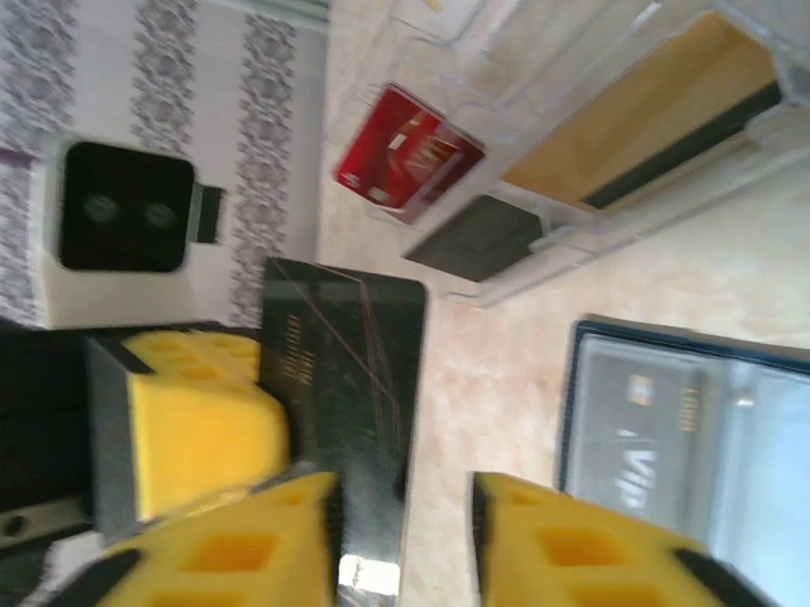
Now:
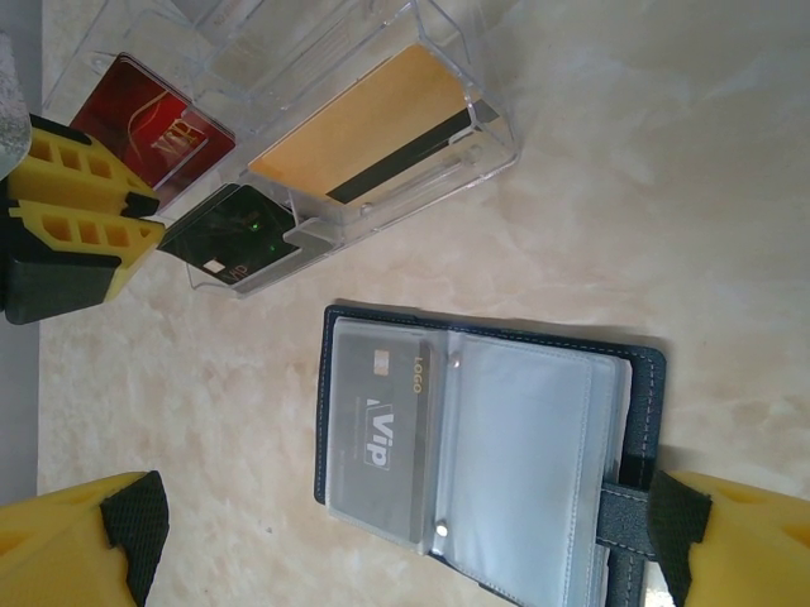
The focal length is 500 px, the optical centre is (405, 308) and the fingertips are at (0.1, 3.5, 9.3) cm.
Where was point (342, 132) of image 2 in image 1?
[603, 130]
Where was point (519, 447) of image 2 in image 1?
out of view
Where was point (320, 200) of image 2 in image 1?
[572, 206]
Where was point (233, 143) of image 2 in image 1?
[483, 154]
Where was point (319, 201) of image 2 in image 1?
[571, 208]
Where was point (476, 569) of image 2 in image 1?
out of view
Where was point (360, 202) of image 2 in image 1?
[618, 207]
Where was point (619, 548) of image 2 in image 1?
out of view
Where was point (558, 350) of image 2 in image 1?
out of view
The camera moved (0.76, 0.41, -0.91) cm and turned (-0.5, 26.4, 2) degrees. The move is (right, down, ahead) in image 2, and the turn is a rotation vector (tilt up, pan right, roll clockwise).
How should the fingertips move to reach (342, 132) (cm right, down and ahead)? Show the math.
Match in image 1: (603, 130)
Lens distortion: small, but the parallax is too slight for a reliable depth
Estimated depth ≈ 19.2 cm
Right of the camera = (x - centre x) * depth / focal length = (342 - 405) * 19.2 / 500 = -2.4 cm
Down from the camera = (y - centre y) * depth / focal length = (132 - 308) * 19.2 / 500 = -6.8 cm
From the fingertips = (right, down, depth) - fingertips = (-2.4, -6.8, 19.2) - (0.1, 3.5, 9.3) = (-2.5, -10.3, 9.9) cm
If I closed now, would that point be between the fingertips? no
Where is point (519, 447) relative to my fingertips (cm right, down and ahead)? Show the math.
Match in image 1: out of view, so can't triangulate
Estimated depth ≈ 18.0 cm
Right of the camera = (x - centre x) * depth / focal length = (519 - 405) * 18.0 / 500 = 4.1 cm
Down from the camera = (y - centre y) * depth / focal length = (447 - 308) * 18.0 / 500 = 5.0 cm
From the fingertips = (right, down, depth) - fingertips = (4.1, 5.0, 18.0) - (0.1, 3.5, 9.3) = (4.0, 1.5, 8.7) cm
If I closed now, would that point be between the fingertips? no
